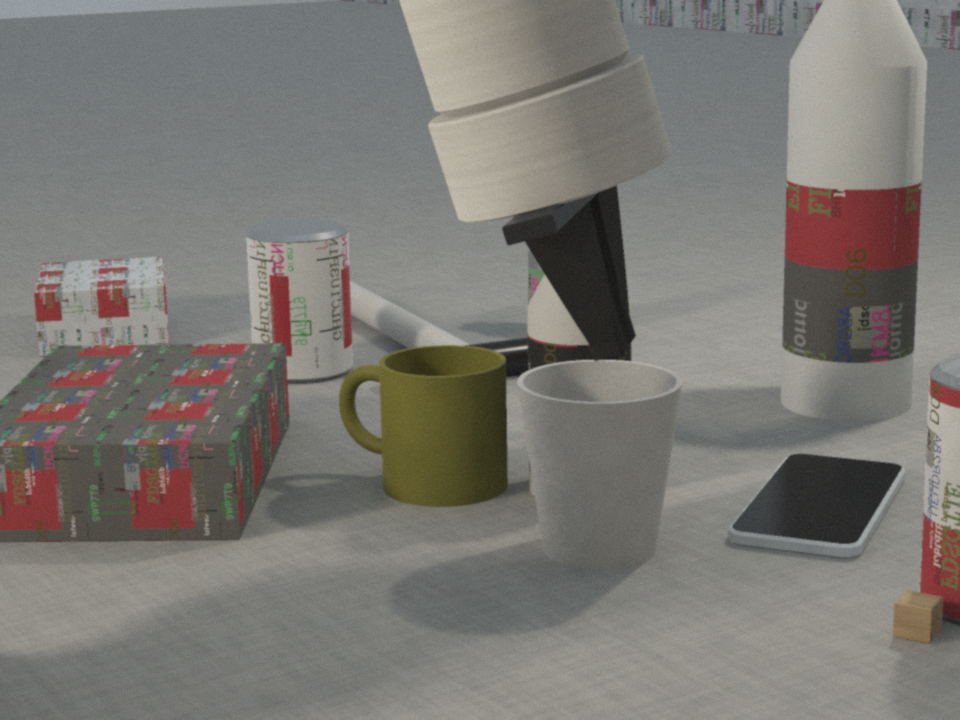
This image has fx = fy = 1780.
The box seen at <141, 442> vs the spot at pixel <828, 417>: is the first one farther from the camera? Answer in JSON. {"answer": false}
Camera-to-mug seen at <436, 423> range? (in cm) No need to be exact. Answer in JSON. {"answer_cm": 102}
how far between the box seen at <141, 442> and the phone seen at <818, 506>
(in cm) No need to be exact. Answer in JSON. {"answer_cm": 38}
Is the distance from the camera to the phone seen at <818, 506> greater than the distance to the spot at pixel <882, 248>? Answer in JSON. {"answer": false}
Camera distance of the spot at pixel <941, 151>? (in cm) No need to be exact. Answer in JSON. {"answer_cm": 237}
